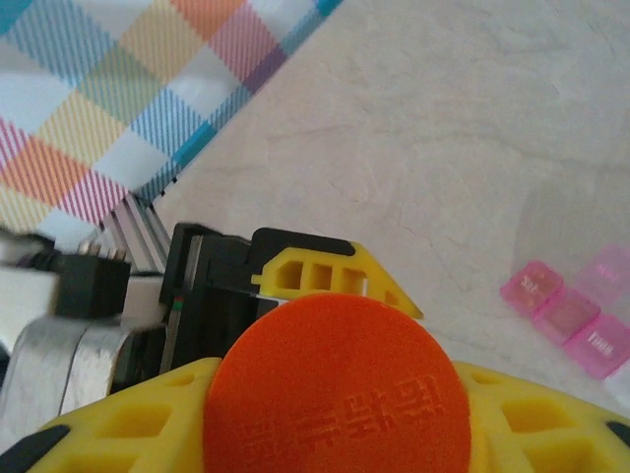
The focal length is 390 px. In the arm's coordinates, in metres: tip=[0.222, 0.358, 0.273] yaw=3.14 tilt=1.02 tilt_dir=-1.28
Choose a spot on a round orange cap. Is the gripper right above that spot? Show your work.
Round orange cap: at (340, 394)
Going straight down, the gripper lands at: (316, 383)
Gap right in the picture: about 0.013 m
Gap up in the picture: about -0.005 m
Picture right, in the arm's axes = (cos(yaw), sin(yaw)) = (cos(3.14), sin(3.14)) = (-1.000, 0.002)
Picture up, in the arm's axes = (-sin(yaw), cos(yaw)) = (-0.002, -1.000)
Move = gap right * picture right + gap up * picture up = 0.013 * (-1.000, 0.002) + (-0.005) * (-0.002, -1.000) = (-0.013, 0.005) m
Goal = tip + move = (0.222, 0.358) + (-0.013, 0.005) = (0.209, 0.363) m
Distance to move = sqrt((-0.013)^2 + 0.005^2) = 0.014 m
Lined up (within 0.02 m)? 0.014 < 0.02, so yes
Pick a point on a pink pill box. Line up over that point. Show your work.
Pink pill box: at (581, 315)
Going straight down, the gripper lands at: (316, 383)
Gap right in the picture: about 0.099 m
Gap up in the picture: about 0.065 m
Picture right, in the arm's axes = (cos(yaw), sin(yaw)) = (cos(3.14), sin(3.14)) = (-1.000, 0.002)
Picture up, in the arm's axes = (-sin(yaw), cos(yaw)) = (-0.002, -1.000)
Move = gap right * picture right + gap up * picture up = 0.099 * (-1.000, 0.002) + 0.065 * (-0.002, -1.000) = (-0.099, -0.065) m
Goal = tip + move = (0.222, 0.358) + (-0.099, -0.065) = (0.123, 0.293) m
Distance to move = sqrt((-0.099)^2 + (-0.065)^2) = 0.118 m
Already lined up (within 0.02 m)? 0.118 >= 0.02, so no
